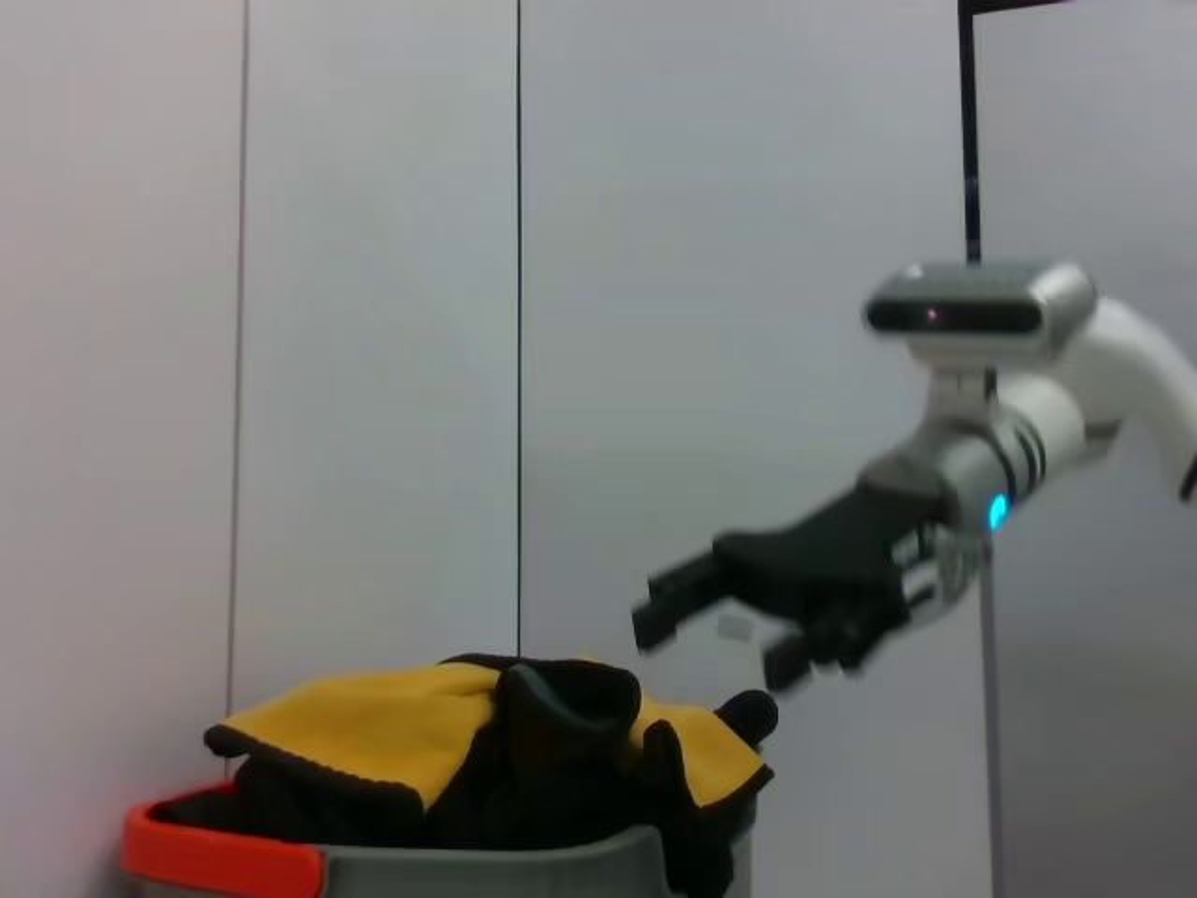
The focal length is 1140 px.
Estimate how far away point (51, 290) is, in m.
0.536
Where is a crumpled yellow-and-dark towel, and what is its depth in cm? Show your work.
Location: (490, 754)
Edges: (225, 720), (756, 795)
Size in the image = √((756 - 225)² + (795 - 720)²) = 536 px
Real size ≈ 27.4 cm
Depth = focal length × real size / size in the image = 1140 × 27.4 / 536 = 58.3 cm
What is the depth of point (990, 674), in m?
0.948
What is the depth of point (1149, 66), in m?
1.046
